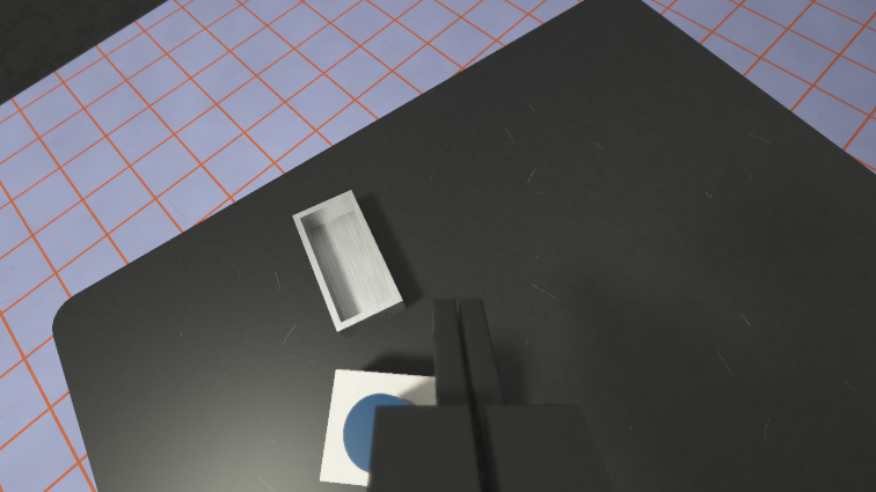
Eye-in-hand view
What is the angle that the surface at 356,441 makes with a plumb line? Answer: roughly 90 degrees
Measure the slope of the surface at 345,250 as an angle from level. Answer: roughly 0 degrees
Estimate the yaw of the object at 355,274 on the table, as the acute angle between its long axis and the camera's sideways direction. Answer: roughly 64 degrees
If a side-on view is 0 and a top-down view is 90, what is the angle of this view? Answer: roughly 69 degrees
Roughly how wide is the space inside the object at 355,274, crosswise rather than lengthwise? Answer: roughly 0.03m
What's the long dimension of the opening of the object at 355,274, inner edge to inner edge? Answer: roughly 0.06m
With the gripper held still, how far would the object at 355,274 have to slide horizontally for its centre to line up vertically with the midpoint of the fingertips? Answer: roughly 0.07m
